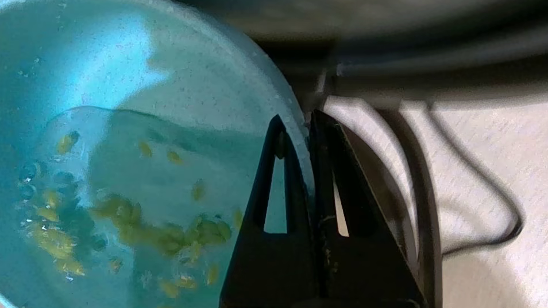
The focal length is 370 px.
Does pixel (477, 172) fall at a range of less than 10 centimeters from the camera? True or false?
False.
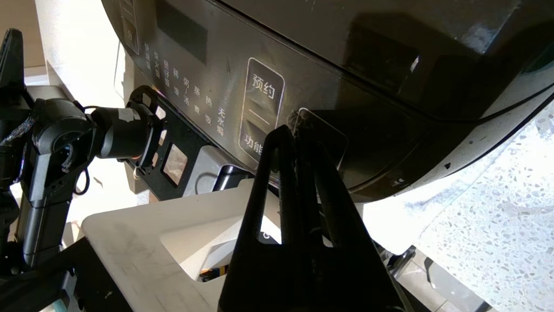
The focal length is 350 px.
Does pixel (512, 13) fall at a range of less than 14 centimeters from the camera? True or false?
True.
